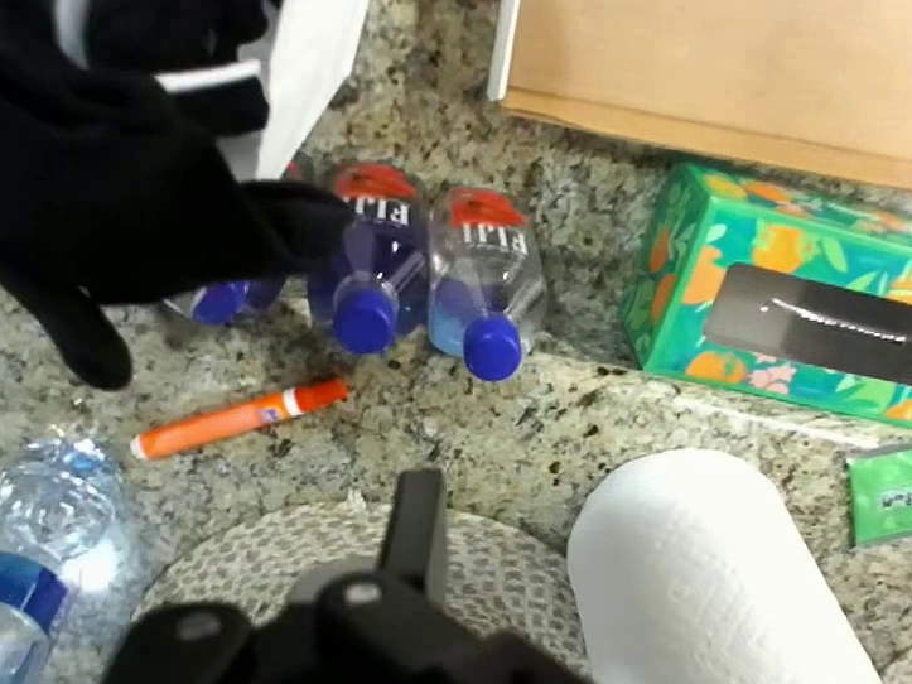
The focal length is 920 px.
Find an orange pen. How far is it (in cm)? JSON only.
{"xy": [285, 404], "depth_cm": 53.5}
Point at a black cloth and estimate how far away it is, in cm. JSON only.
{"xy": [72, 187], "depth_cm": 24.4}
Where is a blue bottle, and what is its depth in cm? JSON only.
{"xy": [368, 294], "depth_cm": 46.4}
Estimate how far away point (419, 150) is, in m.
0.594
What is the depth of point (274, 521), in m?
0.594
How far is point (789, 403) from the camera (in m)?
0.612
